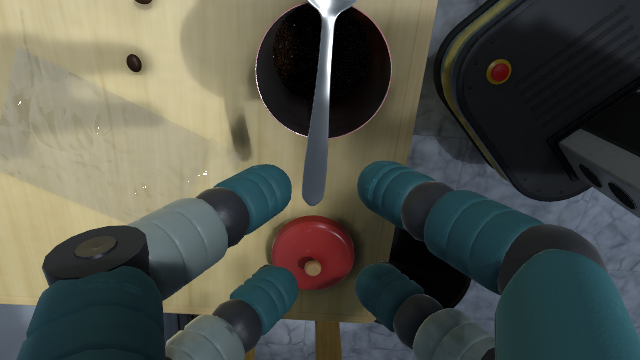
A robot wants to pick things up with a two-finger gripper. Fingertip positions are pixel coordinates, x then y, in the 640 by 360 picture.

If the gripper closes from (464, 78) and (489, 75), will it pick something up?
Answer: No

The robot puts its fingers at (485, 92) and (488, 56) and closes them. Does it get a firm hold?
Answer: No

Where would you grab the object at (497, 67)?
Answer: [[491, 86], [507, 57]]

